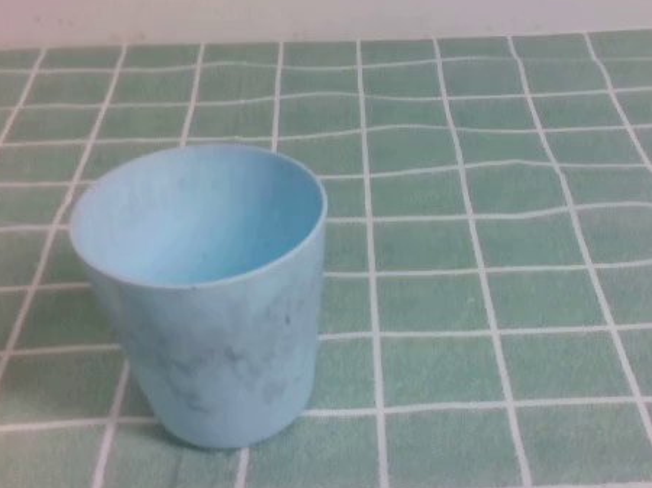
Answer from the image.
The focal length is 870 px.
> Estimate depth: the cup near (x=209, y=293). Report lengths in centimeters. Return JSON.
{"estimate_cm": 25.6}
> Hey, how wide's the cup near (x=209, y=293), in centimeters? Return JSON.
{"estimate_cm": 7.2}
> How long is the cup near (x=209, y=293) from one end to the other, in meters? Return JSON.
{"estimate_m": 0.107}
